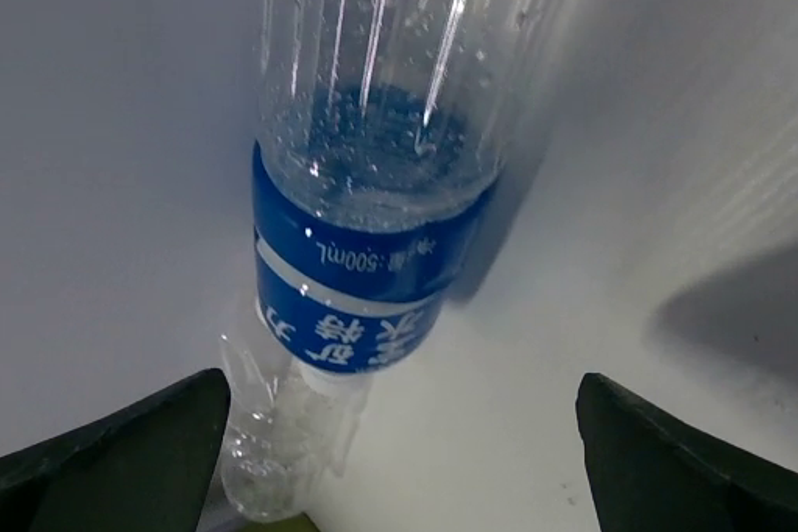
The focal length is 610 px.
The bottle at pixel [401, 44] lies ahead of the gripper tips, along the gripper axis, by 73 mm.
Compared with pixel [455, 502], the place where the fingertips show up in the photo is higher.
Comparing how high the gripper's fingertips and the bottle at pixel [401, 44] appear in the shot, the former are lower.
